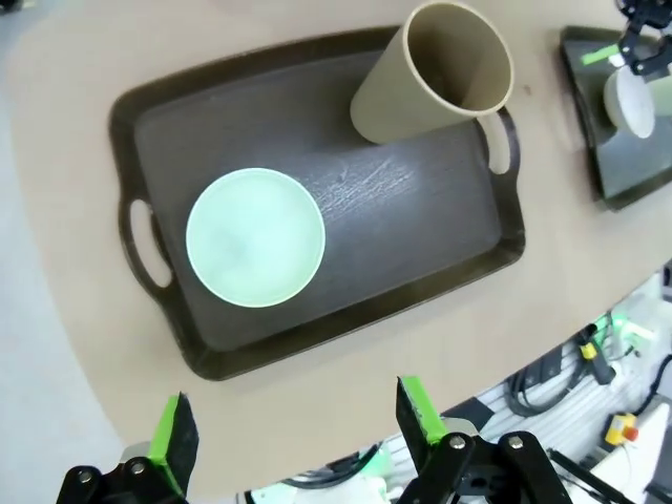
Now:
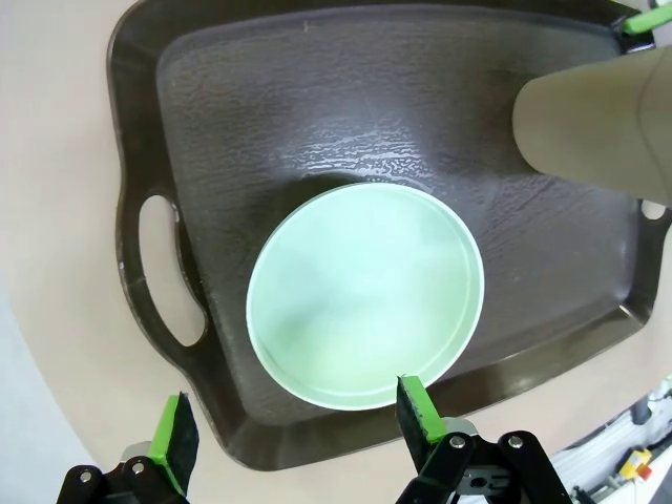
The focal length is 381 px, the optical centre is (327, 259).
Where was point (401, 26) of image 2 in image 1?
[267, 85]
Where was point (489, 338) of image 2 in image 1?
[367, 274]
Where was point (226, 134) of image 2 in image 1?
[175, 162]
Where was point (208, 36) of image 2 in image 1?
[160, 109]
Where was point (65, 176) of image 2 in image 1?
[85, 195]
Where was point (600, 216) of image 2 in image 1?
[443, 178]
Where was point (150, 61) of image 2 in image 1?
[130, 126]
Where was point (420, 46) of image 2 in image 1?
[280, 94]
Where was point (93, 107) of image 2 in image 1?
[100, 154]
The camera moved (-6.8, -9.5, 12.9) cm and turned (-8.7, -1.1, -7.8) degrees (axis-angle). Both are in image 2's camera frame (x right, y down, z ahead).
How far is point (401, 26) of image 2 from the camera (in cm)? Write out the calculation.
In image 1: (267, 85)
Lens distortion: too large to triangulate
Depth by eye ≈ 18.7 cm
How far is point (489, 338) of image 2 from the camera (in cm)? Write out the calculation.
In image 1: (367, 274)
Lens distortion: too large to triangulate
Depth by eye ≈ 25.6 cm
